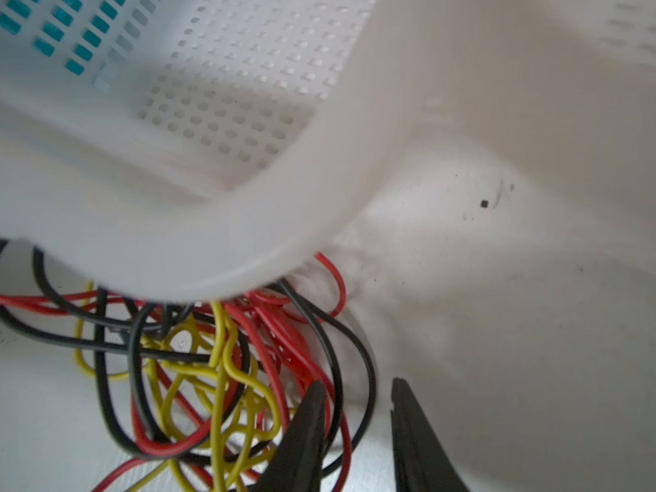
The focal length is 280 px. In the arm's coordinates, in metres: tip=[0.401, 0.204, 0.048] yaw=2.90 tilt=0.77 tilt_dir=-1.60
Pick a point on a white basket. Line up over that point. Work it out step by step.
White basket: at (206, 128)
Spot straight below the gripper: (369, 377)
Error right in the picture ≈ -0.102 m
Error up in the picture ≈ 0.133 m
Picture right, in the arm's axes = (cos(yaw), sin(yaw)) = (cos(2.90), sin(2.90)) = (-0.971, 0.239)
Picture up, in the arm's axes = (-sin(yaw), cos(yaw)) = (-0.239, -0.971)
Move = error right * picture right + error up * picture up = -0.102 * (-0.971, 0.239) + 0.133 * (-0.239, -0.971) = (0.067, -0.154) m
New position = tip + move = (0.401, 0.204) + (0.067, -0.154) = (0.468, 0.050) m
Distance to move = sqrt(0.067^2 + (-0.154)^2) = 0.168 m
Lined up to begin with (within 0.02 m)? 0.168 >= 0.02, so no
